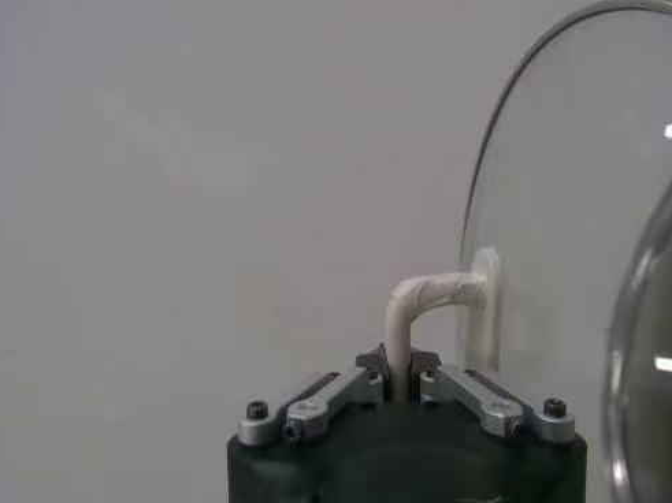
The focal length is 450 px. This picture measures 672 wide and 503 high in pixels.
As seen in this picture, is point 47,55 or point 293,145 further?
point 47,55

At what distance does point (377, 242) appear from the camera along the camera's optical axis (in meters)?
0.57

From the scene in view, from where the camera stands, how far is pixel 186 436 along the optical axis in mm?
566

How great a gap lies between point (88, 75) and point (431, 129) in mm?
468

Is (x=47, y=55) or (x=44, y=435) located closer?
(x=44, y=435)

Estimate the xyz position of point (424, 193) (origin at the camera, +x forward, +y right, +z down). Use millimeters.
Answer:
(567, 114, -74)

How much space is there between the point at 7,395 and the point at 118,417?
0.495ft

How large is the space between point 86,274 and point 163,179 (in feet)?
0.51

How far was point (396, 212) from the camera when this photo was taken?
56.8cm

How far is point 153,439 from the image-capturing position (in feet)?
1.87

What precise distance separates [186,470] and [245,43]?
552 millimetres

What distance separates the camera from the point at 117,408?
58.2 centimetres

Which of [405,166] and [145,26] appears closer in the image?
[405,166]

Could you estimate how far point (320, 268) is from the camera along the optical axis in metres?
0.57

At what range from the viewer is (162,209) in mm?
603

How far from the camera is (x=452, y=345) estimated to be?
21.74 inches

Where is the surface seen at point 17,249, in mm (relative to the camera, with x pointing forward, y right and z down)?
(619, -418, -3)

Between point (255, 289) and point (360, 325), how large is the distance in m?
0.14

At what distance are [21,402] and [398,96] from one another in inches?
24.53

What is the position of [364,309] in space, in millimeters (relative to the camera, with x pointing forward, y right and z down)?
(561, 37, 72)

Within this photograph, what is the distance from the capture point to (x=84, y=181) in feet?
2.03
